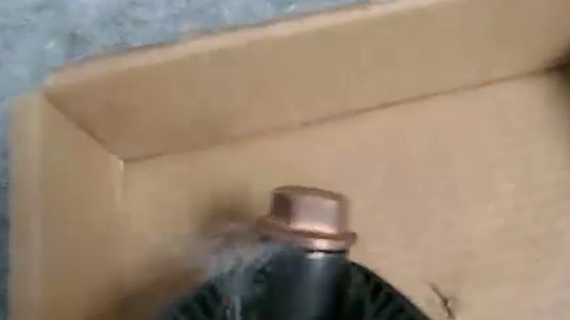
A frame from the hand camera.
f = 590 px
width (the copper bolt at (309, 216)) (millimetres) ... 16
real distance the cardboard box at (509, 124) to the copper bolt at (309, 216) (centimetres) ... 7
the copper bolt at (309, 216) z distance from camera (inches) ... 5
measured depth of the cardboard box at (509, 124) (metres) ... 0.16
